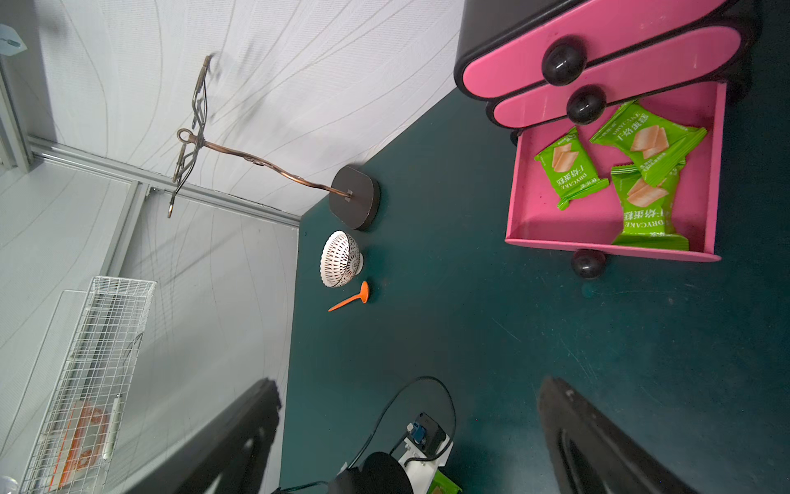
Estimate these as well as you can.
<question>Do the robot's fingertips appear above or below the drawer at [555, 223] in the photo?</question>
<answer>Below.</answer>
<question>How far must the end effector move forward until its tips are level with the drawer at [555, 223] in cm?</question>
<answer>24 centimetres.</answer>
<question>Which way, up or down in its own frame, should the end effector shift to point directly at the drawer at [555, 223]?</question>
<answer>Down.</answer>
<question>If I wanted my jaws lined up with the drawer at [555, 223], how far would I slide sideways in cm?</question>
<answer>Right: 18 centimetres.</answer>
